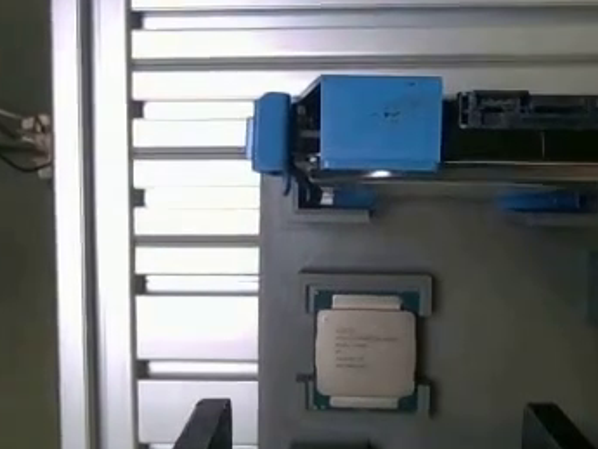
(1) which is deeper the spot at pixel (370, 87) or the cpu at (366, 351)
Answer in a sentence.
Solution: It would be the cpu at (366, 351).
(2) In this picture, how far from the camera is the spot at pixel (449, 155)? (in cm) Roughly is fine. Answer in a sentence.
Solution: It's about 15 centimetres away.
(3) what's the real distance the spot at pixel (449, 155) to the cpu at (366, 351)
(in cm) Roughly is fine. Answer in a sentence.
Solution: My estimate is 16 centimetres.
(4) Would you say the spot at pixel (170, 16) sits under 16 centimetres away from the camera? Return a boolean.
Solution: false
